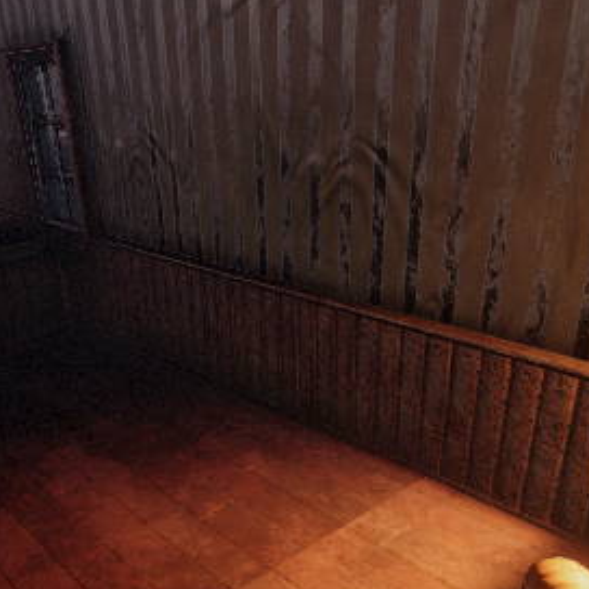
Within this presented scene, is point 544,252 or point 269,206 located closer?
point 544,252

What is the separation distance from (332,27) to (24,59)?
11.2ft

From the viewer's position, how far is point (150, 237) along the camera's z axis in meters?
5.36

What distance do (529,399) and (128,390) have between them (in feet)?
9.28

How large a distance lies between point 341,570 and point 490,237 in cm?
163

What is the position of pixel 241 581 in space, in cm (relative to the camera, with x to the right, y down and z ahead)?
(-24, 131, 298)

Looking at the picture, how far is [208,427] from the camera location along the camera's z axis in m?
4.40

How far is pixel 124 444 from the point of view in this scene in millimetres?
4196

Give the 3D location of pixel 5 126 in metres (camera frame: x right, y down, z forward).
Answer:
(-2.77, -1.54, 6.74)

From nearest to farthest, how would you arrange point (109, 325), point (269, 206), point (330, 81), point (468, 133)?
1. point (468, 133)
2. point (330, 81)
3. point (269, 206)
4. point (109, 325)

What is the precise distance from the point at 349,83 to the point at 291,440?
1969mm

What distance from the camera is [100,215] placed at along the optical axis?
230 inches

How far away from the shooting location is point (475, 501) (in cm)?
360

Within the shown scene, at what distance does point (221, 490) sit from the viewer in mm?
3698

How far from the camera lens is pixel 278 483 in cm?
376

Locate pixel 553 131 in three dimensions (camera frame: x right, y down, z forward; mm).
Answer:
(978, -587, 3063)

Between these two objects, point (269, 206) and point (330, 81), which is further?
point (269, 206)

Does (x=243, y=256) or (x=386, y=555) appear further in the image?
(x=243, y=256)

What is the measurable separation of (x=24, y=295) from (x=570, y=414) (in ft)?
14.4

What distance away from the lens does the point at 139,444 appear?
4194mm

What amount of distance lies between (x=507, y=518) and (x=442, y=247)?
1.36m

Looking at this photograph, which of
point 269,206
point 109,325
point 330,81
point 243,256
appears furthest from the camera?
point 109,325

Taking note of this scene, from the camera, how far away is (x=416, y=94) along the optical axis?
347 centimetres
